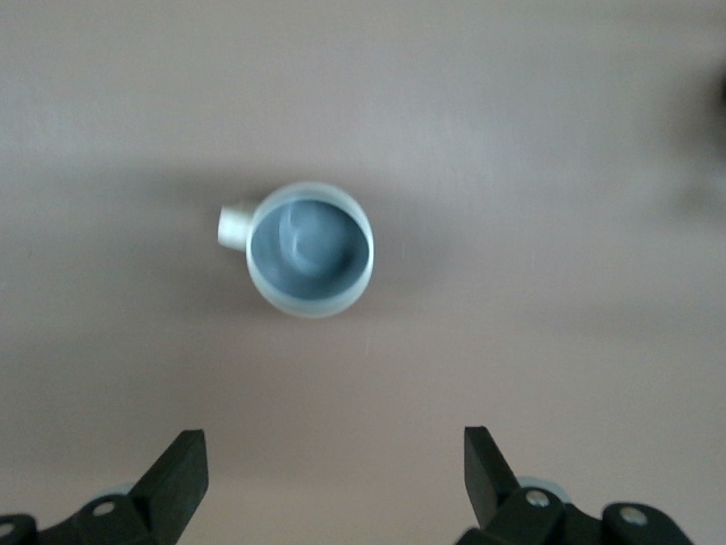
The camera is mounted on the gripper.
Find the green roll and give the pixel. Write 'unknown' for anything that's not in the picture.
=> unknown
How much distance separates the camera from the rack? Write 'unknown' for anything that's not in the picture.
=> unknown
At which pixel can you see the cup, and how far away, in centimetres? Write 'unknown' for anything that's not in the picture.
=> (309, 248), 36.9 cm
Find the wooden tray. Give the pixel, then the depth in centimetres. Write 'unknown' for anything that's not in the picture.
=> unknown
